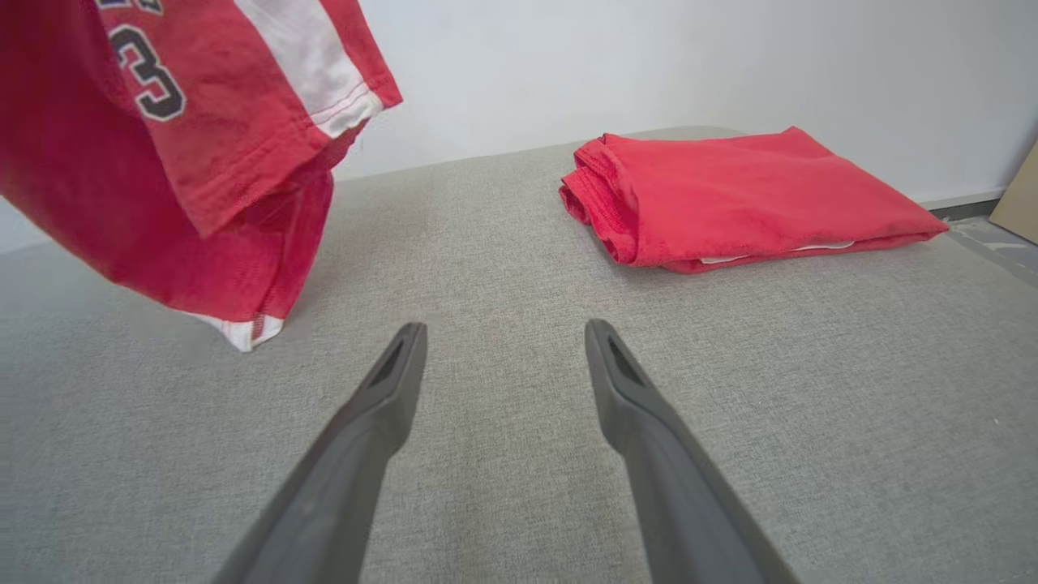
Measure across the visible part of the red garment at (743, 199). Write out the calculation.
Real span: about 22.9 cm
Opposite edges: (566, 206), (903, 194)
Apparent span = sqrt((903 - 566)^2 + (206 - 194)^2) = 337 px
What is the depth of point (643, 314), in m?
0.223
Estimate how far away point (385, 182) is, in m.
0.410
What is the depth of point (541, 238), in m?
0.281
